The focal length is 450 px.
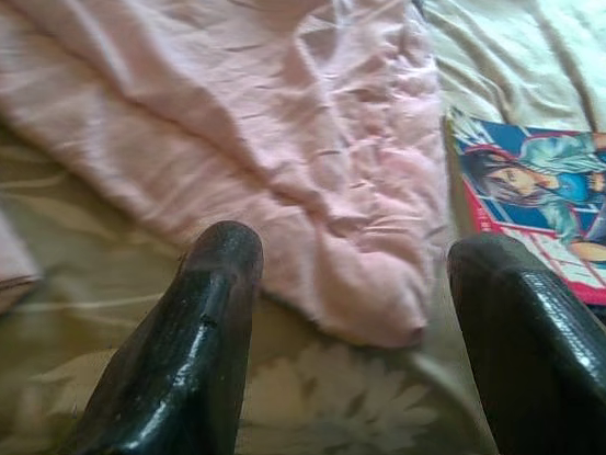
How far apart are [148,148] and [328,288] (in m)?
0.117

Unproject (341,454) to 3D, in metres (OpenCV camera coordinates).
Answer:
(0.020, 0.121, 0.235)

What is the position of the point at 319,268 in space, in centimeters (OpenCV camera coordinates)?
(0.8, 2.0, 21.5)

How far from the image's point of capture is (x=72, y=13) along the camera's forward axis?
24.0cm

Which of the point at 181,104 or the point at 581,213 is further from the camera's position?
the point at 581,213

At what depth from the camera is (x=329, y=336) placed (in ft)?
0.722

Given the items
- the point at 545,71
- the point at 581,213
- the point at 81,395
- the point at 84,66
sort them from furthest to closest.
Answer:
the point at 545,71 > the point at 581,213 > the point at 84,66 > the point at 81,395

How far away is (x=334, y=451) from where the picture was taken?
23.3 cm

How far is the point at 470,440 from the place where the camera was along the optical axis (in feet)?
0.776

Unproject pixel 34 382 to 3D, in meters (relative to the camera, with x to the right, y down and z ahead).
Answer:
(-0.123, 0.071, 0.207)

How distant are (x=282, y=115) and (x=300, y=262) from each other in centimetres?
9.9

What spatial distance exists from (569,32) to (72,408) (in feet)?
1.846

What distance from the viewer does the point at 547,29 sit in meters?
0.461

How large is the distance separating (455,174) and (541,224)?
0.198 feet

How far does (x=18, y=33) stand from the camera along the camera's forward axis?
23.1cm

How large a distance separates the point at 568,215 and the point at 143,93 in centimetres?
26.4

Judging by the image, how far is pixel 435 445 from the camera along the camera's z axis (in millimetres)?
237

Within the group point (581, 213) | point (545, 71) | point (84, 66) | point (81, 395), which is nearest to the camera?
point (81, 395)

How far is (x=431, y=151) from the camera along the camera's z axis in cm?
28.0

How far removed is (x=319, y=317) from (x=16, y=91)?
0.184m

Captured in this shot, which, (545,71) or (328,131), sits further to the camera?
(545,71)

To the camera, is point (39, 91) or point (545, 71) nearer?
point (39, 91)

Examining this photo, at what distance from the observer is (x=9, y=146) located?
23.4 centimetres
